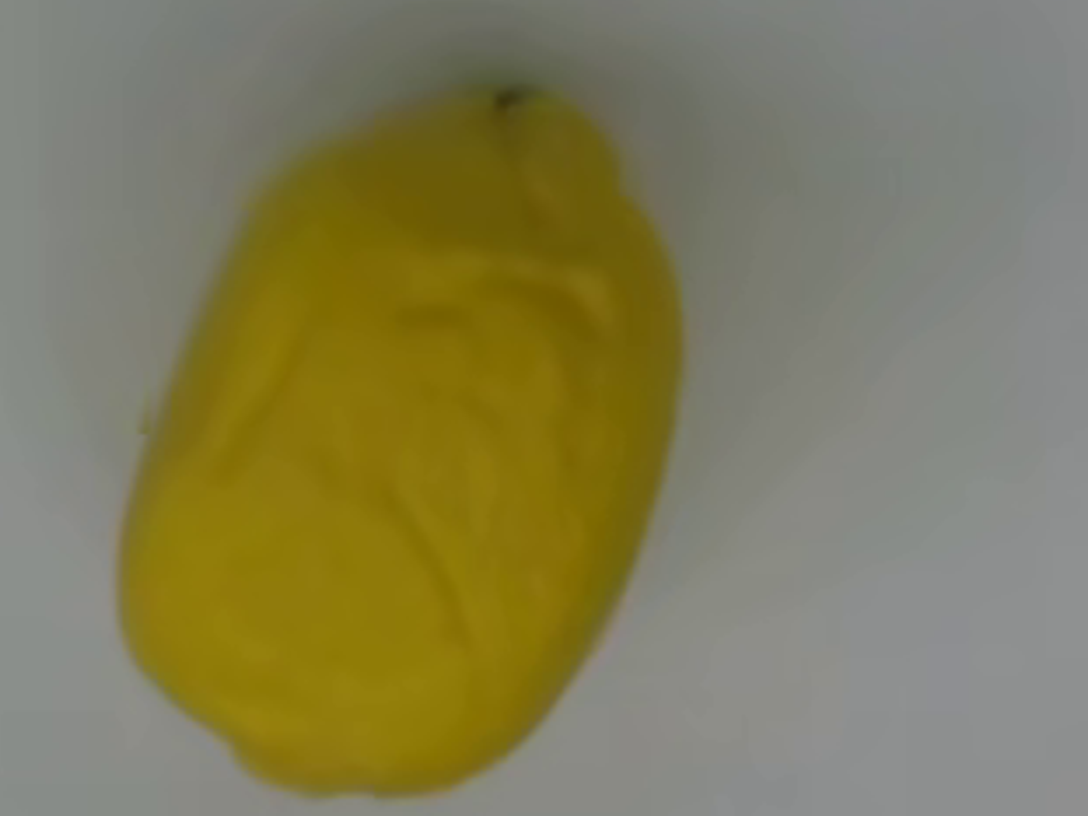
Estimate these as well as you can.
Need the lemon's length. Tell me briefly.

Somewhere around 3.5 inches.

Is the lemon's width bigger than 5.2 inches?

No

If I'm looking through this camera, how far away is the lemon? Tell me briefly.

9.2 inches, roughly.

